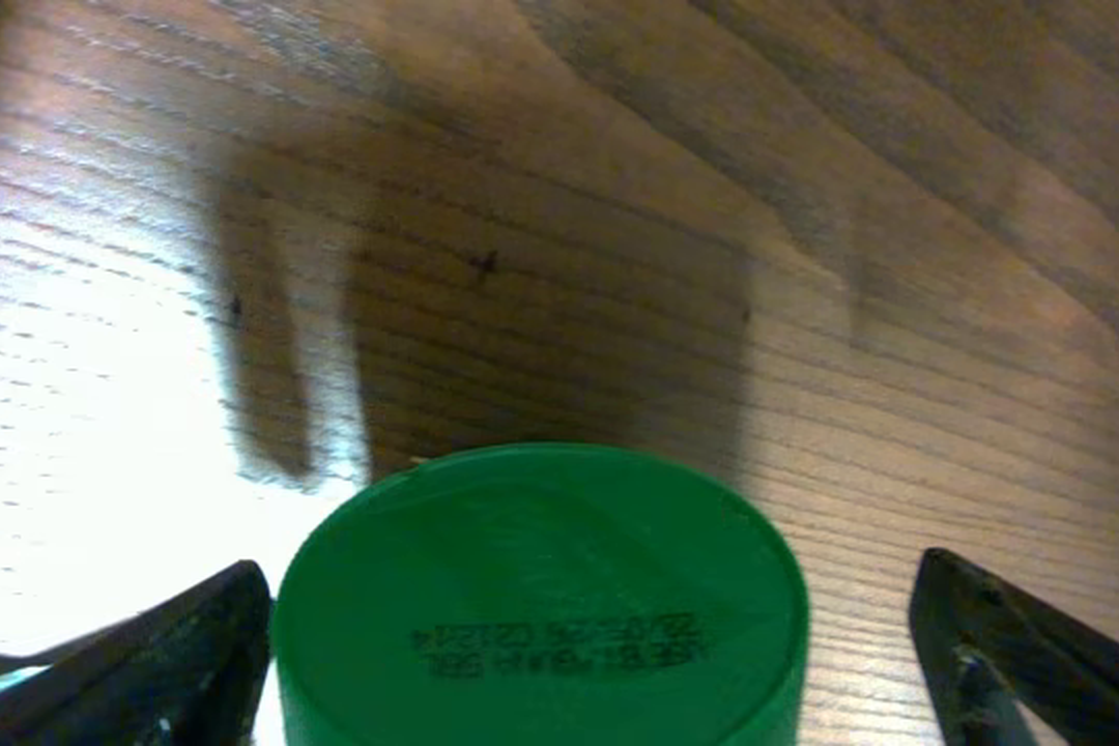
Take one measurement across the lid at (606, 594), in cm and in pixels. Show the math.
Physical size ~ 6.2 cm
Endpoints: (280, 594), (805, 594)
Size in pixels = 805 - 280 = 525 px
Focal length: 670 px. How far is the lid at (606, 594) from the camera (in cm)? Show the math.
Depth = focal length * physical size / size in pixels = 670 * 6.2 / 525 = 7.9 cm
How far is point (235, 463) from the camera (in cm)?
10.8
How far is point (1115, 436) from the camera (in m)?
0.150
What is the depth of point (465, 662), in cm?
7.1
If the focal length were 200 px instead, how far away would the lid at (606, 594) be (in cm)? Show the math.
Depth = focal length * physical size / size in pixels = 200 * 6.2 / 525 = 2.4 cm
